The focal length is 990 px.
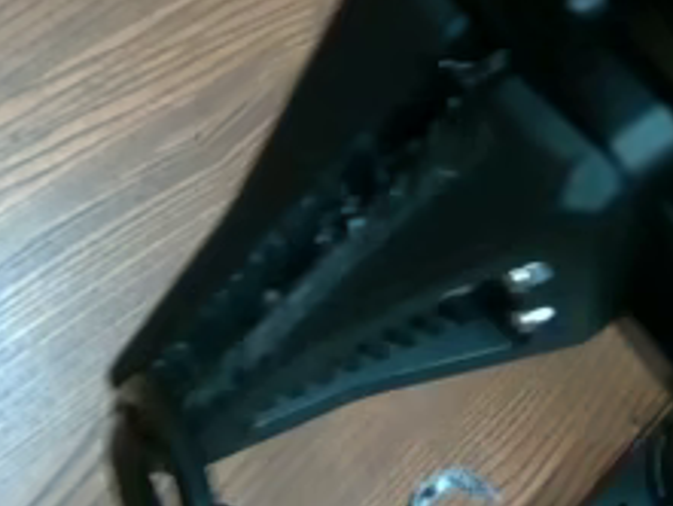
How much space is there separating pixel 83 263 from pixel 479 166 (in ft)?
1.350

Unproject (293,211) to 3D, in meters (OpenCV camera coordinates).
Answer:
(-0.006, -0.006, 0.138)

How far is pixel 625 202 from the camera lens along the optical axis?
0.400 feet

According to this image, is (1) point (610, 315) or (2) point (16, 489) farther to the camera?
(2) point (16, 489)

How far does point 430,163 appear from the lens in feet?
0.419

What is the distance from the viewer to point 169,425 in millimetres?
144

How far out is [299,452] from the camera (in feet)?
1.702

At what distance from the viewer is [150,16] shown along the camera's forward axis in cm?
56.2

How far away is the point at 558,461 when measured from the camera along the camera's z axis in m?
0.569

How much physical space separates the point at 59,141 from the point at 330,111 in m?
0.414

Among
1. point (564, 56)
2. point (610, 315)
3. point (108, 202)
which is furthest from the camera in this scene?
point (108, 202)

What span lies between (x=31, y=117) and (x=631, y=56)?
1.459 ft

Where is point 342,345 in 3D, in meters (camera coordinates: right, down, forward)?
(0.001, 0.013, 0.143)

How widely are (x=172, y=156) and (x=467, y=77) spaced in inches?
16.81

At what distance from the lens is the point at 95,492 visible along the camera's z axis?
1.571 ft

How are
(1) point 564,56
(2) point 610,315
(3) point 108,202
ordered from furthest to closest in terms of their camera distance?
(3) point 108,202 → (2) point 610,315 → (1) point 564,56

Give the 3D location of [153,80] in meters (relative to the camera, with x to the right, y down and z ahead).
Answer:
(-0.102, -0.097, 0.551)

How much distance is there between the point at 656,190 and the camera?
12.5 cm

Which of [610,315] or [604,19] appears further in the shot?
[610,315]

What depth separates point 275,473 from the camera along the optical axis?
51.1cm

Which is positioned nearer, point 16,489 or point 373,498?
point 16,489

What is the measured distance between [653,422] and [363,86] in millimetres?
515

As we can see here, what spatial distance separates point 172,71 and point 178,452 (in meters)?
0.439
